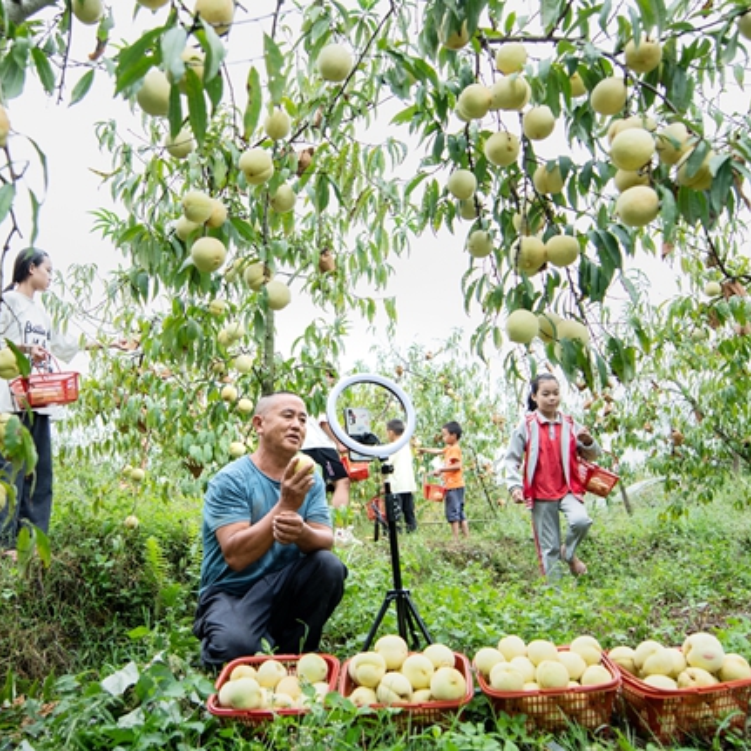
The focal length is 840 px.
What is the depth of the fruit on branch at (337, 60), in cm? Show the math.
Edges: (335, 43), (335, 83)
Physical size ≈ 9.5 cm
Size in pixels = 83 - 43 = 40 px
Distance from the camera = focal length · physical size / size in pixels = 840 · 9.5 / 40 = 199.5 cm
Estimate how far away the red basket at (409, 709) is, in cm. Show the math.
Edges: (338, 691), (474, 682)
Physical size ≈ 32.3 cm
Size in pixels = √((474 - 338)² + (691 - 682)²) = 136 px
Distance from the camera = focal length · physical size / size in pixels = 840 · 32.3 / 136 = 199.5 cm
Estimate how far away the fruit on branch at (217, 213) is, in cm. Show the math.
Edges: (219, 199), (211, 228)
Physical size ≈ 6.6 cm
Size in pixels = √((219 - 211)² + (228 - 199)²) = 30 px
Distance from the camera = focal length · physical size / size in pixels = 840 · 6.6 / 30 = 184.8 cm
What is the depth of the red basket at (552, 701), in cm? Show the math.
Edges: (481, 690), (620, 673)
Physical size ≈ 33.3 cm
Size in pixels = √((620 - 481)² + (690 - 673)²) = 140 px
Distance from the camera = focal length · physical size / size in pixels = 840 · 33.3 / 140 = 199.8 cm
